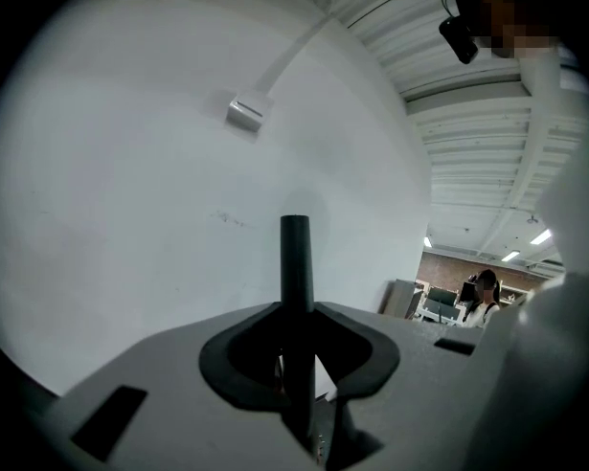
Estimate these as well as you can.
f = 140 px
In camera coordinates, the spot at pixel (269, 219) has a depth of 366 mm.
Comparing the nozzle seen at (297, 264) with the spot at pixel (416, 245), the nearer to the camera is the nozzle seen at (297, 264).
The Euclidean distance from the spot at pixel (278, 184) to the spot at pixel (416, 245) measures 1506 mm.
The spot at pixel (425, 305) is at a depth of 2460 mm.
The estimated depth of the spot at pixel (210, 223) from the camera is 292 mm.
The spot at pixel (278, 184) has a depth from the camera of 364 mm.
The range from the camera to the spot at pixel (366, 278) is 672 mm.
